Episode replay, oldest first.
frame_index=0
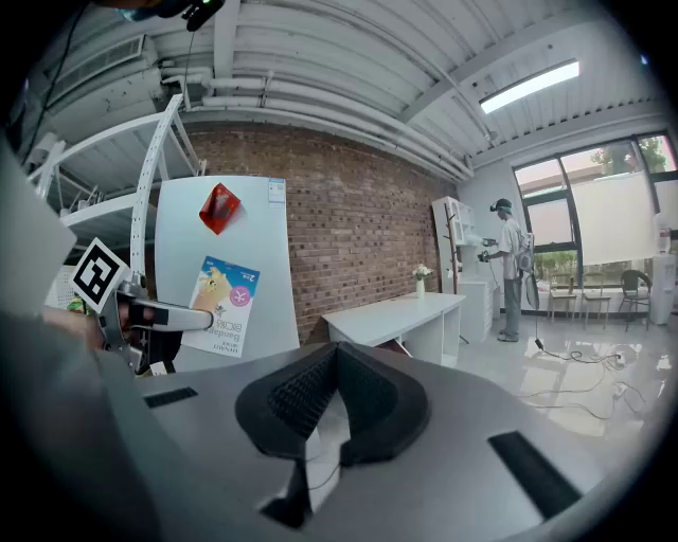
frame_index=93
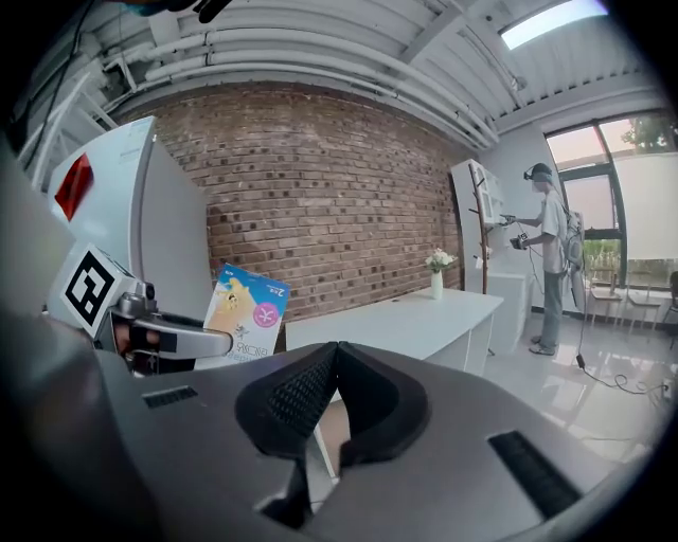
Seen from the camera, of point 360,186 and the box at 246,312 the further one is point 360,186.
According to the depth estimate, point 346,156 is 97 cm from the camera.
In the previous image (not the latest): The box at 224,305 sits 19 cm from the camera.
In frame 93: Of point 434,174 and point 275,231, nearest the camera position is point 275,231.
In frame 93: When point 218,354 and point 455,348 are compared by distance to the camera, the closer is point 218,354.
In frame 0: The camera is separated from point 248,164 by 104 cm.
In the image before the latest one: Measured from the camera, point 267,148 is 111 cm away.
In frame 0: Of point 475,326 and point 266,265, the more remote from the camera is point 475,326.
